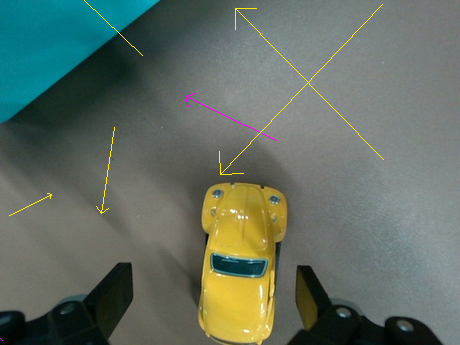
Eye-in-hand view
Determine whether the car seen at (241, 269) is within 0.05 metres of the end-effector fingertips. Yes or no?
yes

